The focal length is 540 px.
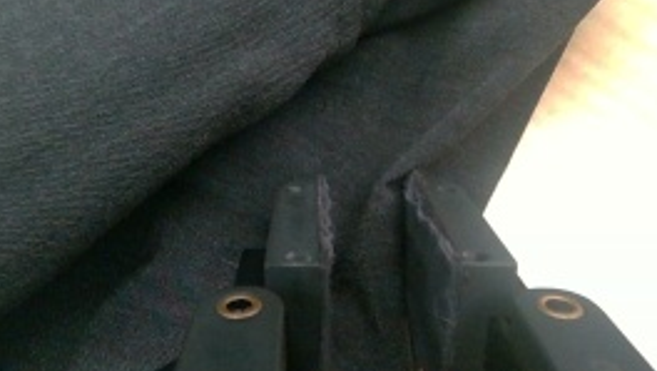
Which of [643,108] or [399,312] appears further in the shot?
[643,108]

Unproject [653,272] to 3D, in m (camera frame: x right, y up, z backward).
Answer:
(0.065, -0.018, -0.109)

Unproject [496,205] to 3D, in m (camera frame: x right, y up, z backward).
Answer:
(0.034, -0.004, -0.110)

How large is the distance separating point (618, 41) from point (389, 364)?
94 mm

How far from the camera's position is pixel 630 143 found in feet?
0.389

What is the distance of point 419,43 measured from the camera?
104 millimetres

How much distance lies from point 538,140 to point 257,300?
0.261ft

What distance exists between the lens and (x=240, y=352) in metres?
0.060

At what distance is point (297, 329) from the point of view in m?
0.073

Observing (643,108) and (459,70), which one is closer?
(459,70)

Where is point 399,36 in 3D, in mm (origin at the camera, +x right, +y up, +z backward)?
(14, 29, -105)

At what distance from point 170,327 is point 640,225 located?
0.095 meters

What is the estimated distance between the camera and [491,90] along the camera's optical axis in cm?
9.8

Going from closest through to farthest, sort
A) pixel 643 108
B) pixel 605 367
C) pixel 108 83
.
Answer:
pixel 605 367, pixel 108 83, pixel 643 108

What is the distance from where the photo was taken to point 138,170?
0.085 meters

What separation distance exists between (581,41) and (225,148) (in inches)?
3.44

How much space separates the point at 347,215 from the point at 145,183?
3.4 centimetres

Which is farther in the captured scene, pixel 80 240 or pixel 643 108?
pixel 643 108

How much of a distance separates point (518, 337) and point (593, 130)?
0.239 feet

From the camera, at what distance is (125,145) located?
0.271 ft

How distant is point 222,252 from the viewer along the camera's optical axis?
0.096 m

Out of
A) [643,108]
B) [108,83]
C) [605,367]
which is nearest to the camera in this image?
[605,367]

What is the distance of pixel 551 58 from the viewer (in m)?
0.107
